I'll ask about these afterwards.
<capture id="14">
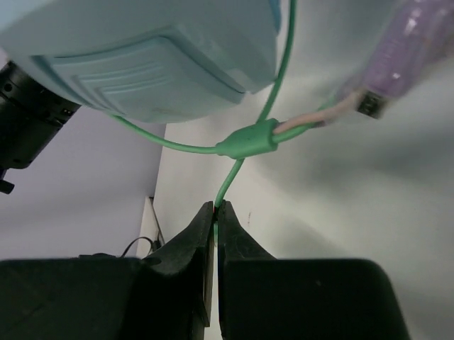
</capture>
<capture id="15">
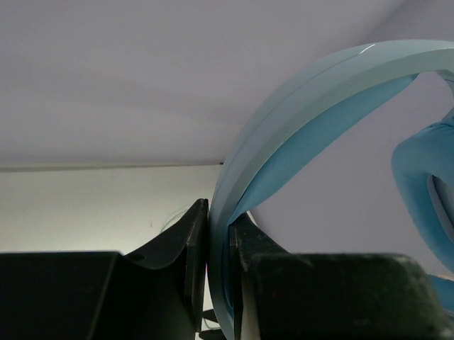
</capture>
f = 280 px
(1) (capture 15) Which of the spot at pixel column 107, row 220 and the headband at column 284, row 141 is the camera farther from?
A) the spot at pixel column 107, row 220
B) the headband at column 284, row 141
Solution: A)
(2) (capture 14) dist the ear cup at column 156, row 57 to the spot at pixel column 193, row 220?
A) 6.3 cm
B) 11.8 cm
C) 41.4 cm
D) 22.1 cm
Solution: A)
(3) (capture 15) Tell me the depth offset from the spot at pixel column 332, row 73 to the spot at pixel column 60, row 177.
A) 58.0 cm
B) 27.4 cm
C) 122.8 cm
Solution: A)
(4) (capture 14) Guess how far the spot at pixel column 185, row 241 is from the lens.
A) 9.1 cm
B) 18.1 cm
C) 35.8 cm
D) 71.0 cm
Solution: A)
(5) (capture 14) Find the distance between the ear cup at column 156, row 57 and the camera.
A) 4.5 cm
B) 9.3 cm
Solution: B)
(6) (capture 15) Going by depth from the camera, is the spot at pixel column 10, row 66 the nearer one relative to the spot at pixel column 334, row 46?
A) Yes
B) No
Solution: A)
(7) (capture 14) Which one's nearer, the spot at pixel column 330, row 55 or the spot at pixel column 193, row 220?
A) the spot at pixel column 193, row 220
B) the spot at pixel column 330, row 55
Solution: A)
